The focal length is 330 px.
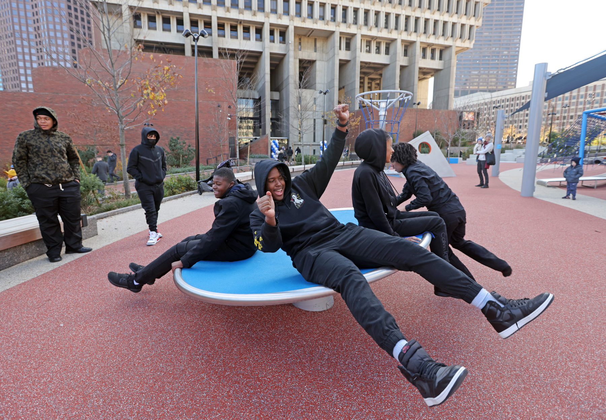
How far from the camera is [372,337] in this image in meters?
1.86

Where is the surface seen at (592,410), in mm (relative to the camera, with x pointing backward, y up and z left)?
(-1842, -1129, -1632)

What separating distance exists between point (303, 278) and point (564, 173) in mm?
10381

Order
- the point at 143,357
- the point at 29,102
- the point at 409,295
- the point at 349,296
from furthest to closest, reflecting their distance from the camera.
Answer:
the point at 29,102 → the point at 409,295 → the point at 143,357 → the point at 349,296

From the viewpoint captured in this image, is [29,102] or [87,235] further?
[29,102]

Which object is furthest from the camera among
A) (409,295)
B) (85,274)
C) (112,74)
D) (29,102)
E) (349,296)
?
(29,102)

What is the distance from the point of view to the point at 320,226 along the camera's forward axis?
262 cm

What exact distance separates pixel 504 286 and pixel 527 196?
7617mm

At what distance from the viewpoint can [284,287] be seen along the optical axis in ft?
7.77

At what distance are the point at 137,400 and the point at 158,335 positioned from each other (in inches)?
29.3

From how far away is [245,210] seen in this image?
121 inches

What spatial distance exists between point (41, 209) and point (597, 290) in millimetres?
6738

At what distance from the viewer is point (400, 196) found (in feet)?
12.1

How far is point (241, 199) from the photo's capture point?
303 cm

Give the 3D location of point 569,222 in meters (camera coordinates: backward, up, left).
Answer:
(-6.46, -0.24, -5.26)

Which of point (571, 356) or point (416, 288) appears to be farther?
point (416, 288)

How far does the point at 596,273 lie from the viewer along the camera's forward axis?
382 centimetres

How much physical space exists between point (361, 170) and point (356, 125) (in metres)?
33.0

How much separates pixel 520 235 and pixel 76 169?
7172 millimetres

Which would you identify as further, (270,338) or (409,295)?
(409,295)

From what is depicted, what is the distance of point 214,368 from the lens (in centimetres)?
230

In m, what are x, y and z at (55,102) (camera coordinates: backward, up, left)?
(-25.36, 8.31, 19.24)

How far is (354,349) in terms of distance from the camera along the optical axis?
98.5 inches
